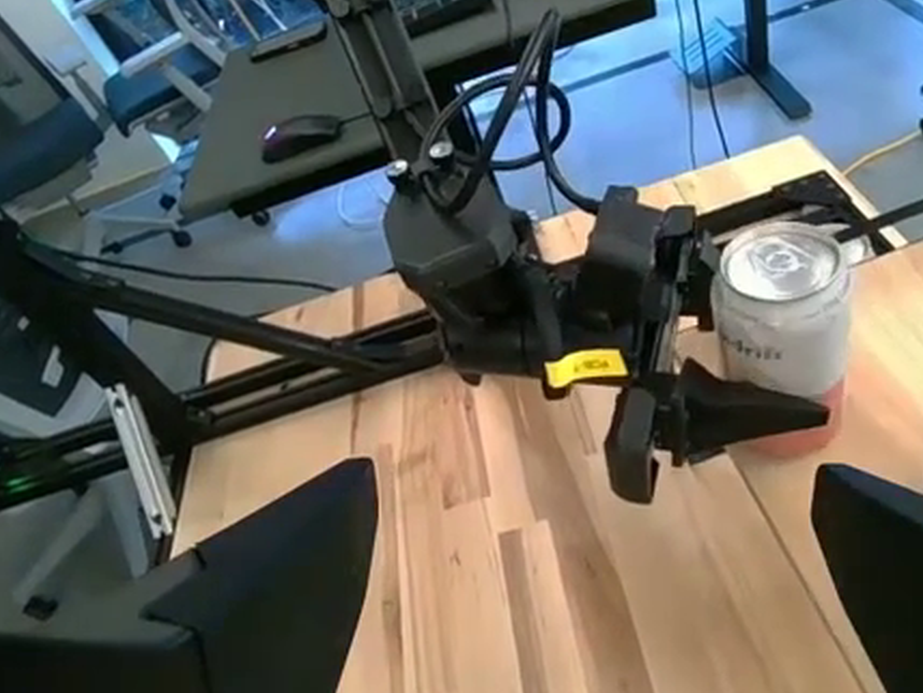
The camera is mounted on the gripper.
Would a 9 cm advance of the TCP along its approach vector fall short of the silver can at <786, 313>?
Yep.
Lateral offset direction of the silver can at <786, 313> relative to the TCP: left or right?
Right.
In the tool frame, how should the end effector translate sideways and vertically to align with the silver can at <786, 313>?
Right: 9.6 cm, down: 3.1 cm.
